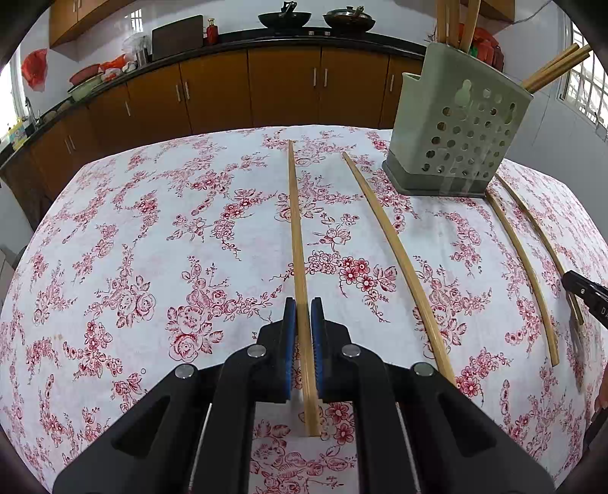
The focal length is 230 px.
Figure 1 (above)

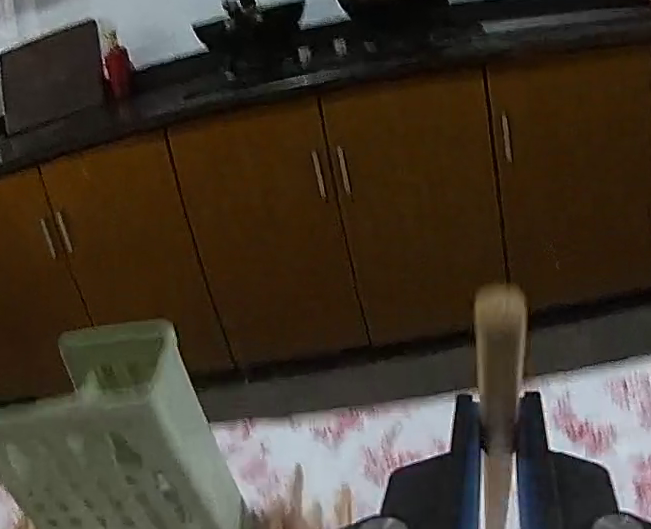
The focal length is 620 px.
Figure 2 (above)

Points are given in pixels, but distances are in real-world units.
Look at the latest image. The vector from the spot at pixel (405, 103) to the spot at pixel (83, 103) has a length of 113.7 centimetres.
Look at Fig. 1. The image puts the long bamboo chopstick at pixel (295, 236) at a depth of 16.1 centimetres.
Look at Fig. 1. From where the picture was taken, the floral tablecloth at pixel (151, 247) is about 15.3 centimetres away.
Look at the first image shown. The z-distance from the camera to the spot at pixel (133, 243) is 15.5 centimetres.
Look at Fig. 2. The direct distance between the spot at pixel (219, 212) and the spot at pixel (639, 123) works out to 102.0 centimetres.
